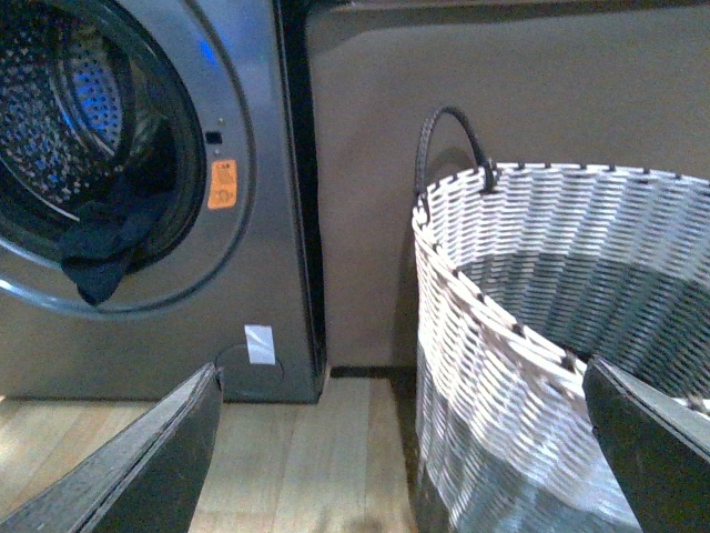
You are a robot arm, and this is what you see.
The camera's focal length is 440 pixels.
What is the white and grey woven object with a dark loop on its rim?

It is a woven basket.

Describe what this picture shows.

A robot's gripper is in front of a grey front-loading washer or dryer with a dark cloth hanging out of its open drum, and a woven basket stands on a wooden floor to the right.

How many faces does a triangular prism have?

Five faces

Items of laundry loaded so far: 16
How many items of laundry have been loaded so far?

16 items

Determine whether the dark loop handle seen at (423, 153) is positioned at a distance of less than 0.3 m from the camera.

no

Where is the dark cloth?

Hanging out of the machine's round opening

Of the surface at (508, 482) and the surface at (32, 245), which is a longer way from the camera?

The surface at (32, 245) lies farther out.

